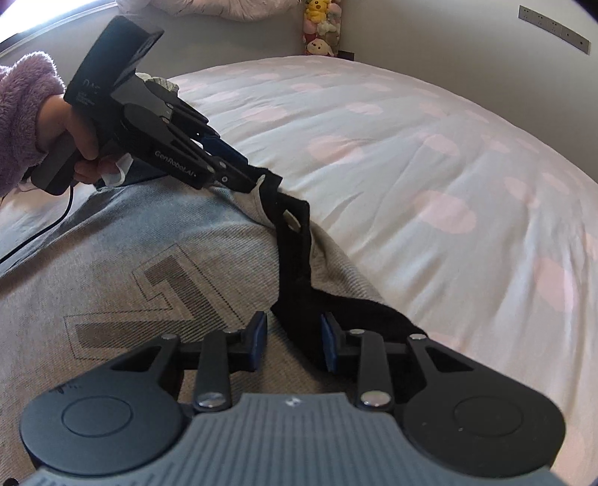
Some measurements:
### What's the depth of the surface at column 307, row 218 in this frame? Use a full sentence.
Seen from the camera, the surface at column 307, row 218 lies at a depth of 20.7 cm.

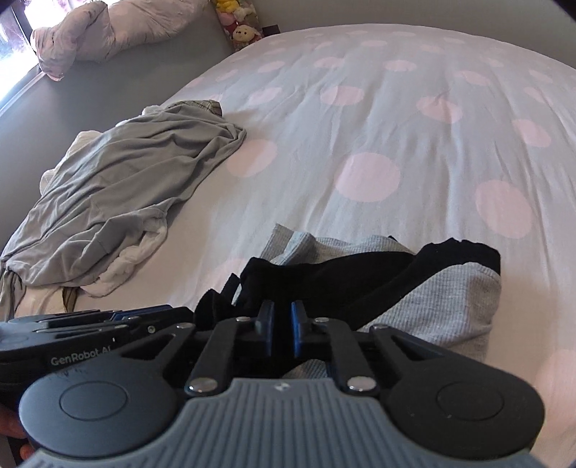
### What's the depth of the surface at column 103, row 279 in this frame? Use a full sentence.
Seen from the camera, the surface at column 103, row 279 lies at a depth of 26.7 cm.

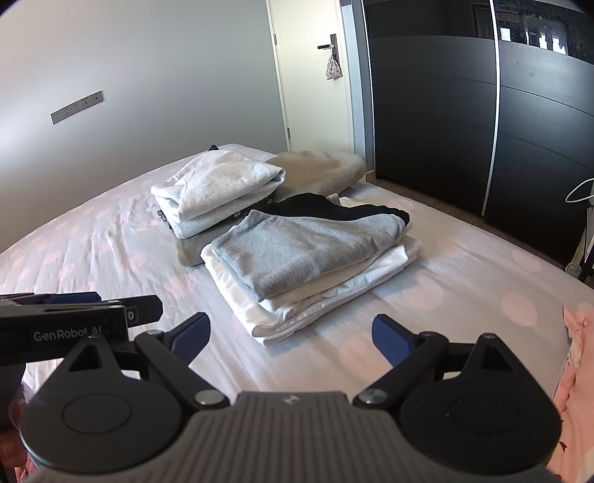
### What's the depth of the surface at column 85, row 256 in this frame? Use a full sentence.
Seen from the camera, the surface at column 85, row 256 lies at a depth of 64.4 cm.

